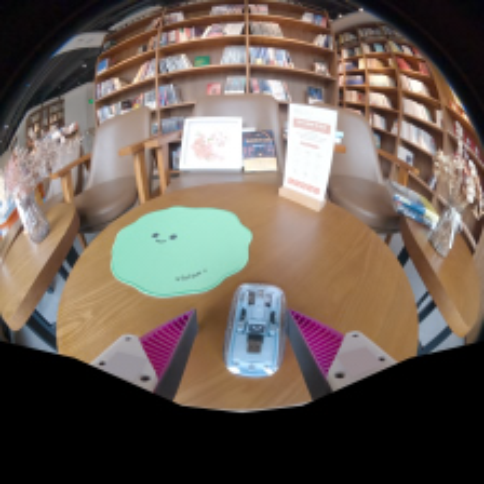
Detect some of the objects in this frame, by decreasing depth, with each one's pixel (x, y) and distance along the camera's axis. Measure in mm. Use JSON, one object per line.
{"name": "stack of books", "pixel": [275, 89], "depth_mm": 1320}
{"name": "stack of books", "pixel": [169, 93], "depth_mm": 1308}
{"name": "brown chair", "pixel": [355, 180], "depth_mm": 845}
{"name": "white framed picture", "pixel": [208, 143], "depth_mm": 816}
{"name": "brown chair", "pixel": [109, 193], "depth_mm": 717}
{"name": "green mouse pad", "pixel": [171, 251], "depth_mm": 285}

